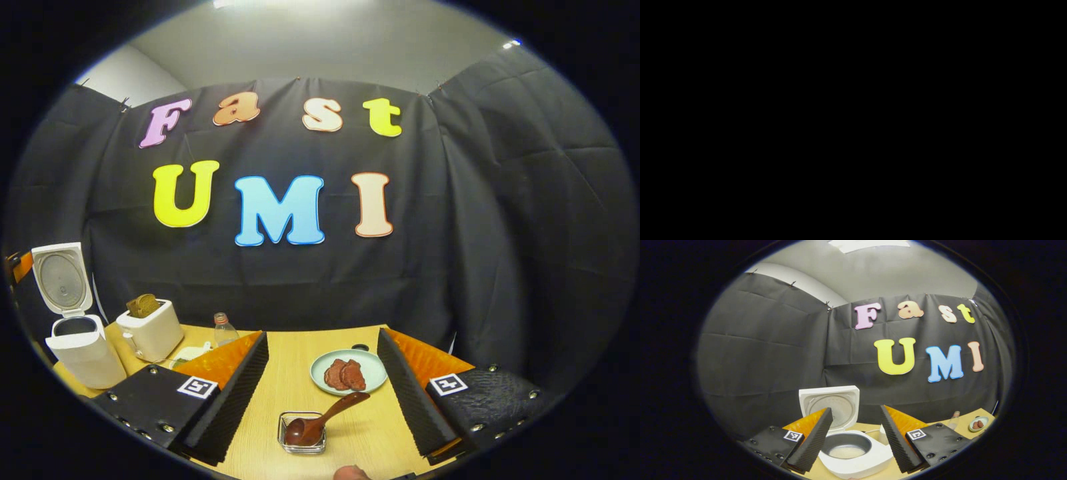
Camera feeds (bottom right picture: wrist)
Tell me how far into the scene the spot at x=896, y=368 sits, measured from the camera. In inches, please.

31.2 inches.

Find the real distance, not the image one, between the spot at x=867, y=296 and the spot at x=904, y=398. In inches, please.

134.0 inches.

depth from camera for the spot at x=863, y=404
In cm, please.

84.7 centimeters.

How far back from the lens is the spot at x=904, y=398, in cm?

72.5 centimeters.

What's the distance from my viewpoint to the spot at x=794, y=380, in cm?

77.5 centimeters.

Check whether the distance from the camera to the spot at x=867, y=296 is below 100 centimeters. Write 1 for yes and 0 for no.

0

